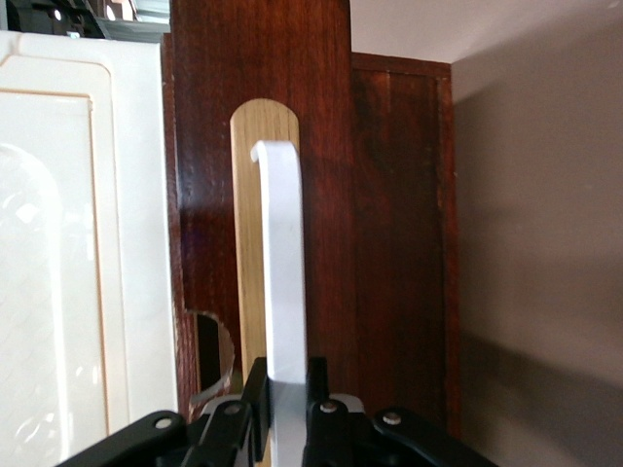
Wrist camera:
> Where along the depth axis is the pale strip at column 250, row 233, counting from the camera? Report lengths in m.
0.15 meters.
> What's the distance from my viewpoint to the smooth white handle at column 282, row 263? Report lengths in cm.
13 centimeters.
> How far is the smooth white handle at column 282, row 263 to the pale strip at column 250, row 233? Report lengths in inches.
1 inch.
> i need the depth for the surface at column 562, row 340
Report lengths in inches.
8 inches.
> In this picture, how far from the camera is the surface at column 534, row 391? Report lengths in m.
0.22 meters.
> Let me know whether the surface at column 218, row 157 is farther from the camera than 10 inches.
No.
